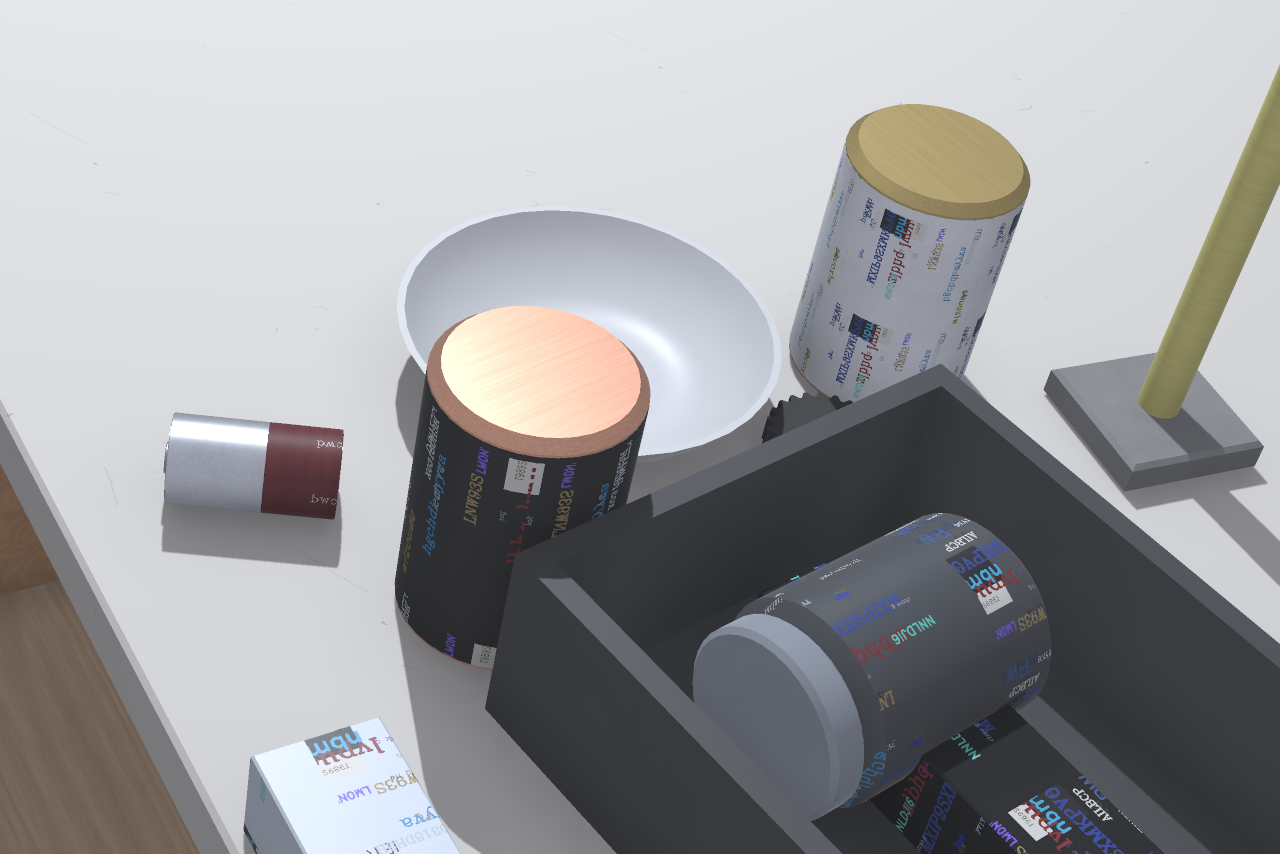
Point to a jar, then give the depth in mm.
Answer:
[876, 660], 714 mm

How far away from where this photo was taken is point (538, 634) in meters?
0.724

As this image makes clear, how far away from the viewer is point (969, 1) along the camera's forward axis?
119.6 cm

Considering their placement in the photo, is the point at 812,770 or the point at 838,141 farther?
the point at 838,141

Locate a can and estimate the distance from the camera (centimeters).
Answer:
(510, 462), 71.3 centimeters

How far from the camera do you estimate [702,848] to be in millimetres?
691

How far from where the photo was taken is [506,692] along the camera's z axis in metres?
0.753

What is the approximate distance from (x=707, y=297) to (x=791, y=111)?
190 mm

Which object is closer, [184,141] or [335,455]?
[335,455]

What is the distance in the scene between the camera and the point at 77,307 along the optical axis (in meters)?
0.886

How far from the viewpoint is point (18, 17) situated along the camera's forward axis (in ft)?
3.374

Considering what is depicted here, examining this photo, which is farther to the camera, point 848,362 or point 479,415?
point 848,362

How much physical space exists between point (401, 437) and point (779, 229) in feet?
0.762

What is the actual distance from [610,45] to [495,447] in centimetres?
43.6

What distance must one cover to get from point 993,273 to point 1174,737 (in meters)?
0.201

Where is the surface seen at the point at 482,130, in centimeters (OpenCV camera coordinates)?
(-7.2, -13.5, 102.6)

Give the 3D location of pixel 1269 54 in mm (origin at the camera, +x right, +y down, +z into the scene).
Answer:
(339, -201, 1211)

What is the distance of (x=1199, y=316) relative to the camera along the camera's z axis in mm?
896

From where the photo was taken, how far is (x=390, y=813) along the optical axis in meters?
0.680
